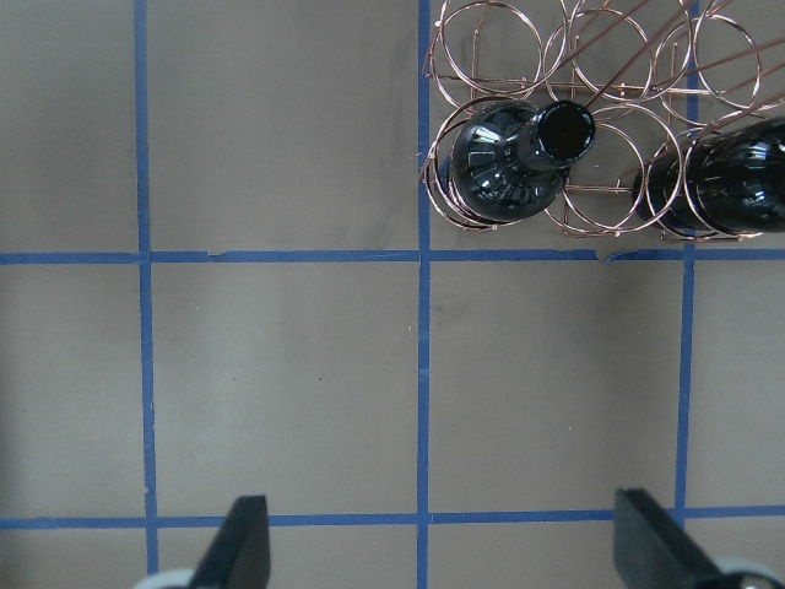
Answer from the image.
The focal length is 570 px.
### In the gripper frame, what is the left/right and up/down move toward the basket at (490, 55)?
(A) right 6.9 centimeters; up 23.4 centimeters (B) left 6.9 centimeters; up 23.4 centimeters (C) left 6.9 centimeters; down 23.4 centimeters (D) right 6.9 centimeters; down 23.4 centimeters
A

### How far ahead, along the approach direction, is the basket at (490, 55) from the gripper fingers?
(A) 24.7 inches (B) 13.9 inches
B

